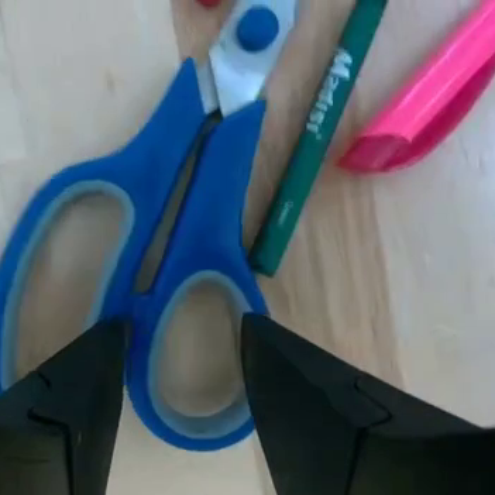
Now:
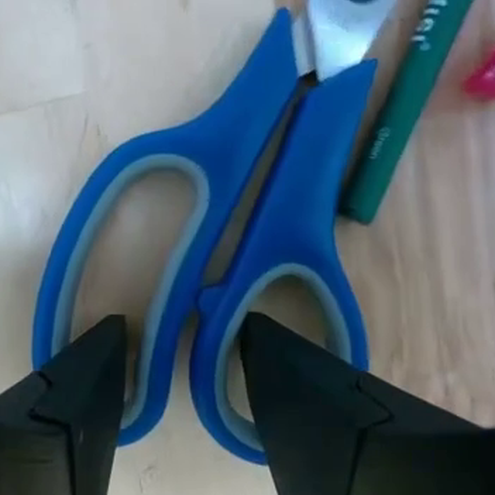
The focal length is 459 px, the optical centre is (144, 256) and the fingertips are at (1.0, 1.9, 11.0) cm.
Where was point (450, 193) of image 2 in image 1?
[334, 249]
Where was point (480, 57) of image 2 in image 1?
[350, 142]
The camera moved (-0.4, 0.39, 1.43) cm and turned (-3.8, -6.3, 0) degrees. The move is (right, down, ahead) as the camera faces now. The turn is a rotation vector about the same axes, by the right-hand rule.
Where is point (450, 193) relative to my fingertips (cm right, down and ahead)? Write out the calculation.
Match in image 1: (334, 249)
Lens distortion: small
Corrected for the turn = (334, 249) rotated by (3.8, 6.3, 0) degrees = (397, 217)
Shift in x = 397 − 450 = -53 px
Pixels from centre = 397 − 144 = 253 px
Depth = (focal length × move right − pixels from centre × move ahead) ÷ shift = (459 × (-0.4) − 253 × 1.43) ÷ (-53) = (-183.6 − 361.79) ÷ (-53) = -545.39 ÷ (-53) = 10.3 cm
Right of the camera = (x − centre x) × depth ÷ focal length = (450 − 144) × 10.3 ÷ 459 = 6.9 cm
Down from the camera = (y − centre y) × depth ÷ focal length = (193 − 256) × 10.3 ÷ 459 = -1.4 cm
Offset = (right, down, depth) − fingertips = (6.9, -1.4, 10.3) − (1.0, 1.9, 11.0) = (5.9, -3.3, -0.7) cm
If I closed now, would that point be between the fingertips? no
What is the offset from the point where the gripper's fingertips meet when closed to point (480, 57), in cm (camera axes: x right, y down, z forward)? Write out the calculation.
Match in image 1: (350, 142)
Lens distortion: small
Corrected for the turn = (350, 142) rotated by (3.8, 6.3, 0) degrees = (419, 101)
Shift in x = 419 − 480 = -61 px
Pixels from centre = 419 − 144 = 275 px
Depth = (focal length × move right − pixels from centre × move ahead) ÷ shift = (459 × (-0.4) − 275 × 1.43) ÷ (-61) = (-183.6 − 393.25) ÷ (-61) = -576.85 ÷ (-61) = 9.5 cm
Right of the camera = (x − centre x) × depth ÷ focal length = (480 − 144) × 9.5 ÷ 459 = 7.0 cm
Down from the camera = (y − centre y) × depth ÷ focal length = (57 − 256) × 9.5 ÷ 459 = -4.1 cm
Offset = (right, down, depth) − fingertips = (7.0, -4.1, 9.5) − (1.0, 1.9, 11.0) = (6.0, -6.0, -1.5) cm
If I closed now, would that point be between the fingertips? no
